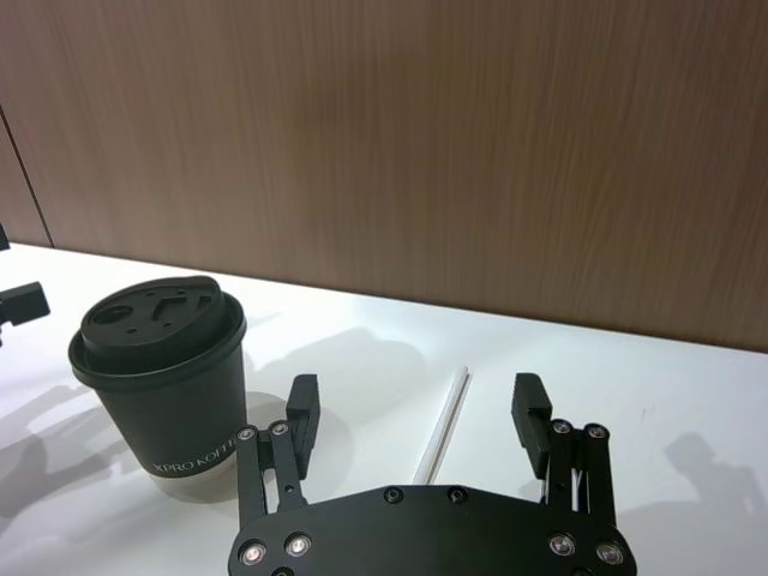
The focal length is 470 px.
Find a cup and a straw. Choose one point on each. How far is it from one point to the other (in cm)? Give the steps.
Cup: pixel (168, 371), depth: about 22.5 cm
Straw: pixel (441, 426), depth: about 32.1 cm
Gap across the image: about 15.2 cm
Depth gap = 32.1 - 22.5 = 9.6 cm
Straight-line distance = sqrt(gap across the image^2 + depth gap^2) = sqrt(15.2^2 + 9.6^2) = 18.0 cm
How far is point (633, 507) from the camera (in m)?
0.263
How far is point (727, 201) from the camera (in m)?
0.335
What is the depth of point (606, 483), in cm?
13.3
